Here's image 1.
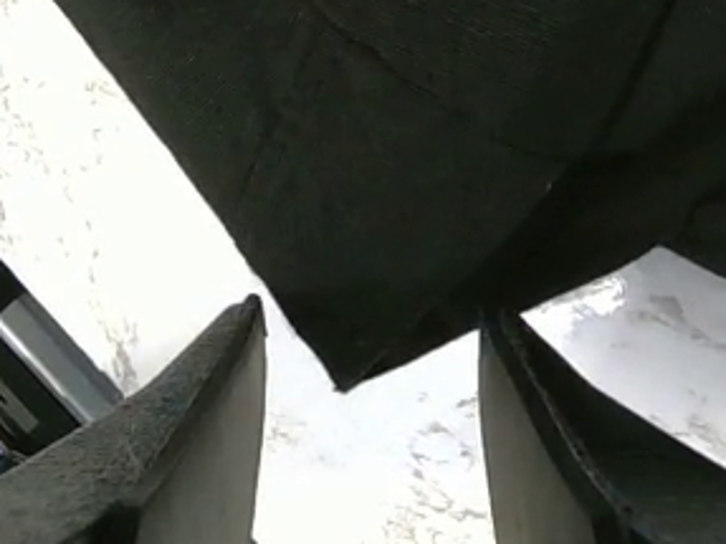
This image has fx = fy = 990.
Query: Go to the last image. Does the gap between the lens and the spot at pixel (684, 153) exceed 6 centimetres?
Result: Yes.
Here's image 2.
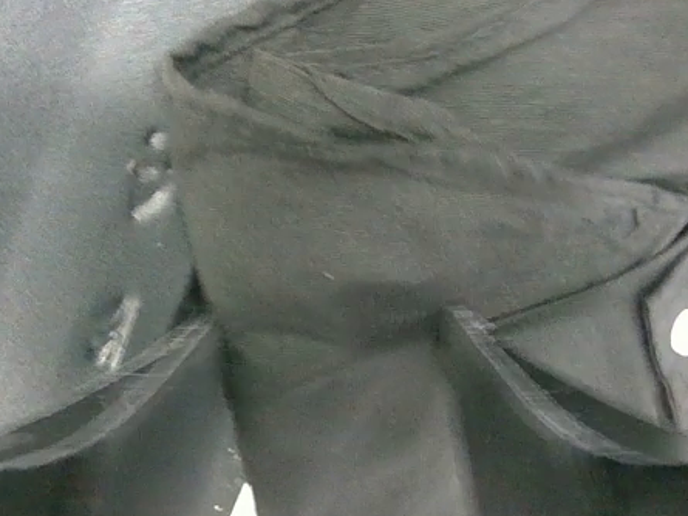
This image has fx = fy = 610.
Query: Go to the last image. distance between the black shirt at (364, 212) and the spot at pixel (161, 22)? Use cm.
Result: ~5.3 centimetres.
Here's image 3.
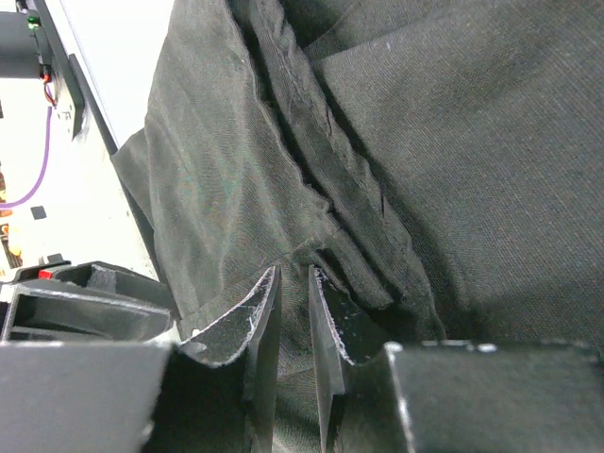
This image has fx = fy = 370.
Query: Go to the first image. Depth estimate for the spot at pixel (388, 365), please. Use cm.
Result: ~15.8 centimetres.
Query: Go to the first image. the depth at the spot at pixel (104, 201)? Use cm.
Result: ~25.2 centimetres.
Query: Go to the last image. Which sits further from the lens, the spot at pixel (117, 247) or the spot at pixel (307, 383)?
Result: The spot at pixel (117, 247).
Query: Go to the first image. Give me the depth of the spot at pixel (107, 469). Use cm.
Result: ~9.0 centimetres.
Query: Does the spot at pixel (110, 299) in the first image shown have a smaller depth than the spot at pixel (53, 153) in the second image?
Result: No.
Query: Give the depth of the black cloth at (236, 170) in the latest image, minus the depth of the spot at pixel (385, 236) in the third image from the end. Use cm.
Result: 2.5 centimetres.
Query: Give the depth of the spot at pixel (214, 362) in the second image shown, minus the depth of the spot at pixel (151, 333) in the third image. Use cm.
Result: -8.5 centimetres.
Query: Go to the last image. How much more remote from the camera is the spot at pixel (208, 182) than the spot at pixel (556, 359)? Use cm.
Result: ~15.9 centimetres.
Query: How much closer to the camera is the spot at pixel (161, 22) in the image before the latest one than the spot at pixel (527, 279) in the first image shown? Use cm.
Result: 3.1 centimetres.
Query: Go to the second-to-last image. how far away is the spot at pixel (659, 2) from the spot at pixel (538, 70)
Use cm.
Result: ~3.6 centimetres.
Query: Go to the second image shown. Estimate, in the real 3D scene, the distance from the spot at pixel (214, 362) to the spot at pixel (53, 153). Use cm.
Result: ~5.2 centimetres.
